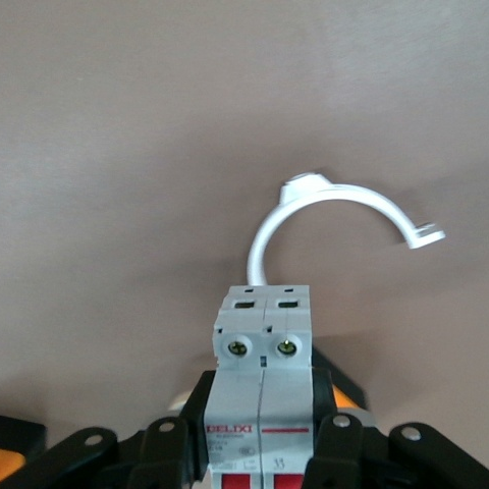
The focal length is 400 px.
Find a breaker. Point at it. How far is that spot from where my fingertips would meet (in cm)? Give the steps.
Where the fingertips would meet: pixel (264, 389), depth ≈ 16.4 cm
Breaker: pixel (260, 404), depth ≈ 13.4 cm
Ahead = object depth − fingertip depth = 13.4 − 16.4 = -3.0 cm
Right of the fingertips ≈ 0.0 cm
Down from the fingertips ≈ -0.6 cm
Straight-line distance = √(ahead² + right² + down²) = √((-3.0)² + 0.0² + (-0.6)²) = 3.1 cm
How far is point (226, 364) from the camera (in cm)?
14.8
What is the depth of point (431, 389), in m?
0.331
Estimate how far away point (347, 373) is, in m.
0.328
